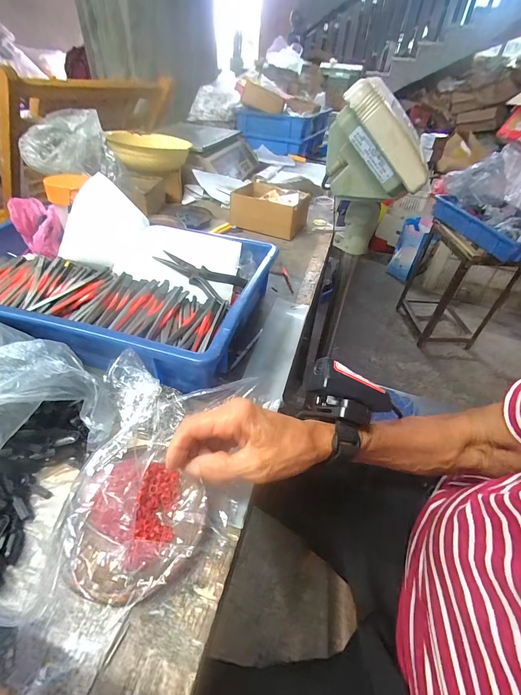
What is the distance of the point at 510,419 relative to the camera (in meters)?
0.272

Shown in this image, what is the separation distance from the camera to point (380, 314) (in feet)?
5.248

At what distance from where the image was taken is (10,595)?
23.0cm

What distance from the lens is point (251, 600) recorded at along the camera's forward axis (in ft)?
2.417

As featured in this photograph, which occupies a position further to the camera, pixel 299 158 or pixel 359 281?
pixel 359 281

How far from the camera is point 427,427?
306 millimetres

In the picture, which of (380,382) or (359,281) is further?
(359,281)

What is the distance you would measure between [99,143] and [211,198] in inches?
10.23

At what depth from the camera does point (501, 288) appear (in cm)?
159.5

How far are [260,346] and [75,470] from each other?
24.6 centimetres

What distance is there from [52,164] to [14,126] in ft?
0.841

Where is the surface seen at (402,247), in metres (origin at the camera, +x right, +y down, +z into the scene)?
(0.769, -0.539, 1.741)

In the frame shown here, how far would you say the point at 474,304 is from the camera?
1.652 metres

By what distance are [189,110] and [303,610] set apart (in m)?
1.531

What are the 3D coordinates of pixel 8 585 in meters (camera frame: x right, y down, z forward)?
(-0.183, 0.173, 0.234)

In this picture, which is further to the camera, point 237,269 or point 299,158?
point 299,158

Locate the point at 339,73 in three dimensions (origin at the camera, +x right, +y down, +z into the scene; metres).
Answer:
(0.483, -1.677, 1.975)

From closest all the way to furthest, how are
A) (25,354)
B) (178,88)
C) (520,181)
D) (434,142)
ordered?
(25,354) < (178,88) < (520,181) < (434,142)

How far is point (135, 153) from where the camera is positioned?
2.273ft

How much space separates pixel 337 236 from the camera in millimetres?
633

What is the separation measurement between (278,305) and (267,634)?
0.715 metres

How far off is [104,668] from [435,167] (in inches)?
114.72

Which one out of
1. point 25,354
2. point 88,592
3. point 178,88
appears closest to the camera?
point 88,592
